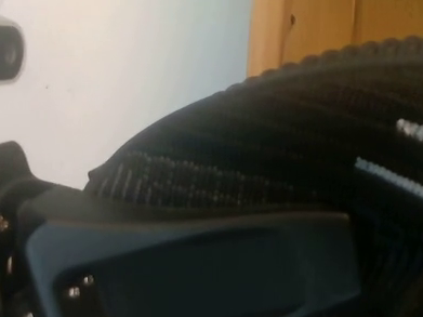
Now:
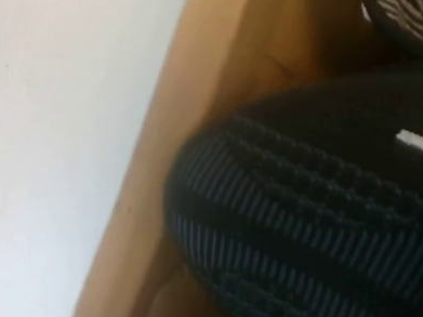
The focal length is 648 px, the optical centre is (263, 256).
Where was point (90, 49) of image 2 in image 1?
[110, 61]
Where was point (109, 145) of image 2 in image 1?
[150, 112]
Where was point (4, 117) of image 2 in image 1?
[46, 139]
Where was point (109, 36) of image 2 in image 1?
[124, 45]
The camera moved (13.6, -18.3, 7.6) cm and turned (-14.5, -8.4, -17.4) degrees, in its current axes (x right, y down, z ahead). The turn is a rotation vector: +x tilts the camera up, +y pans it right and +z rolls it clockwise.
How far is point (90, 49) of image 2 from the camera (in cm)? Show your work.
In image 1: (110, 61)
Lens distortion: small
Corrected for the turn = (110, 61) rotated by (14.5, 8.4, 17.4) degrees = (292, -157)
Parallax in y = -157 − 49 = -206 px
Pixels from centre = -157 − 256 = -413 px
Depth = (focal length × move down − pixels from centre × move ahead) ÷ parallax = (648 × (-18.3) − (-413) × 7.6) ÷ (-206) = (-11858.4 − (-3138.8)) ÷ (-206) = -8719.6 ÷ (-206) = 42.3 cm
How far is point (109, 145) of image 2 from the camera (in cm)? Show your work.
In image 1: (150, 112)
Lens distortion: small
Corrected for the turn = (150, 112) rotated by (14.5, 8.4, 17.4) degrees = (317, -86)
Parallax in y = -86 − 145 = -231 px
Pixels from centre = -86 − 256 = -342 px
Depth = (focal length × move down − pixels from centre × move ahead) ÷ parallax = (648 × (-18.3) − (-342) × 7.6) ÷ (-231) = (-11858.4 − (-2599.2)) ÷ (-231) = -9259.2 ÷ (-231) = 40.1 cm
